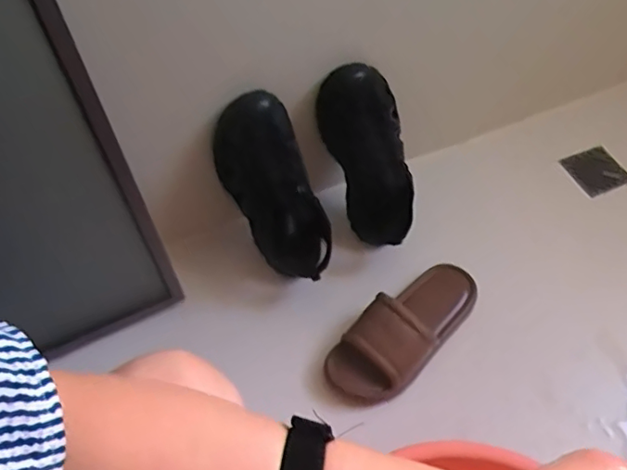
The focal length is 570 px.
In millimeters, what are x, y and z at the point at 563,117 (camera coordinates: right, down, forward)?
(478, -225, 1099)

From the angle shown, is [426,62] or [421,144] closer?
[426,62]

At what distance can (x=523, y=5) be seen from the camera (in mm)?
1275

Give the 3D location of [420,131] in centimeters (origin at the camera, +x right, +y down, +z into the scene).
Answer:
(27.0, -26.2, 144.7)

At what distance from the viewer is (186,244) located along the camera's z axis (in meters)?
1.051

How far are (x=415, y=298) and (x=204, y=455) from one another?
0.667 m

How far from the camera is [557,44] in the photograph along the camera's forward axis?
1.394 meters

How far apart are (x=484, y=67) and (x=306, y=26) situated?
61.0cm

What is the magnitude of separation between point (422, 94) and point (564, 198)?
45.3 centimetres

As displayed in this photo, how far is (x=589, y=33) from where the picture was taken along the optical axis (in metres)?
1.388

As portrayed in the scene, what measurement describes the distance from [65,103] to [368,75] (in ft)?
1.389

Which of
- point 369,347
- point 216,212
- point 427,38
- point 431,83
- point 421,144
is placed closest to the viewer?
point 369,347

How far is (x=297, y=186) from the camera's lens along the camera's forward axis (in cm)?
81.2

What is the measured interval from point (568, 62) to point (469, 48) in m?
0.306

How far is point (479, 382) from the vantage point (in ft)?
3.010

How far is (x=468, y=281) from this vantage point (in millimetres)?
898

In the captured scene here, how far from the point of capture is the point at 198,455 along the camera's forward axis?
25.7 centimetres

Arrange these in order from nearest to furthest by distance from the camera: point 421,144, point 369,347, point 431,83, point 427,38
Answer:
point 369,347, point 427,38, point 431,83, point 421,144

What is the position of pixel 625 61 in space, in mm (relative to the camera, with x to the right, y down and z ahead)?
(792, -440, 1460)

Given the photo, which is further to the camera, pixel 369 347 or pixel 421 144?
pixel 421 144

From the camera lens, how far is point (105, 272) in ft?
2.619

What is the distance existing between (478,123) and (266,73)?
697mm

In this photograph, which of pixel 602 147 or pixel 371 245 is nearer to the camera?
pixel 371 245
